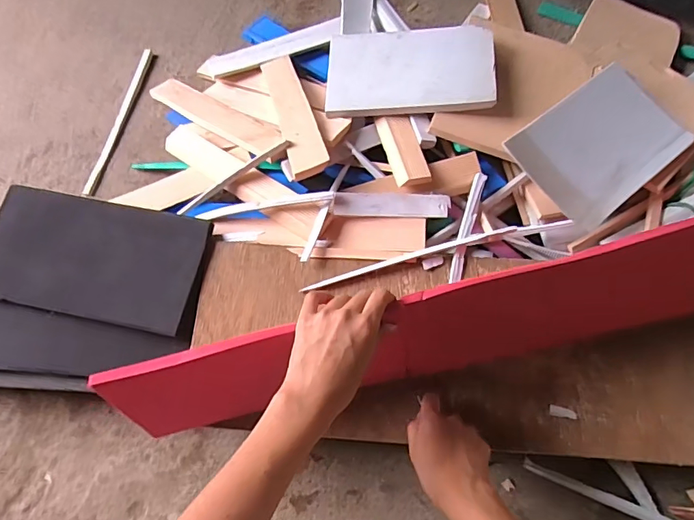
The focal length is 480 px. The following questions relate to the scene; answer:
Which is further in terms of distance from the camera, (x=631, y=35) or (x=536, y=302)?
(x=631, y=35)

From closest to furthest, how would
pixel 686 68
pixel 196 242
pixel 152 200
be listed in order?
pixel 196 242
pixel 152 200
pixel 686 68

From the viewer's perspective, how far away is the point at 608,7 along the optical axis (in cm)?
80.4

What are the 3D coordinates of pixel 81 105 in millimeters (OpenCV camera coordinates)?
(-438, -255, 790)

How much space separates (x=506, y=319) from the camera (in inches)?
21.72

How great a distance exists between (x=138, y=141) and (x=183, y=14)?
27.9 centimetres

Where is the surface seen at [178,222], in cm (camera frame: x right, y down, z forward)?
(-21.5, -4.8, 61.0)

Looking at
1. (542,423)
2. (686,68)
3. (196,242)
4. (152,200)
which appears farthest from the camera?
(686,68)

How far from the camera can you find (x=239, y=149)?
68.9cm

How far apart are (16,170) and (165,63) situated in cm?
29.3

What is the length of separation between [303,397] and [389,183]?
1.137ft

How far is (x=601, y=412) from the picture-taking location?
533 mm

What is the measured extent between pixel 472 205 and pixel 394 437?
0.30 m

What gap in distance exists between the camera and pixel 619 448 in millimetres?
519

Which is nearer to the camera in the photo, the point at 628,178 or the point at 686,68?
the point at 628,178

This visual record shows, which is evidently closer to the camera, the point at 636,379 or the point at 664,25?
the point at 636,379

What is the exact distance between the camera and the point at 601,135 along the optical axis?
63.6 centimetres

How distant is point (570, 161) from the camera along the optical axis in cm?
61.4

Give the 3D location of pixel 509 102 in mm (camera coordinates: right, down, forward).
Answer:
(224, -217, 659)

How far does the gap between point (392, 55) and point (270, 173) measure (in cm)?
24.1

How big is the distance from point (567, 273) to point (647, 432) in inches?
7.50

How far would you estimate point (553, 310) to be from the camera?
551 millimetres

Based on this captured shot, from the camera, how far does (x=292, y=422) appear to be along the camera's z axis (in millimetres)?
347
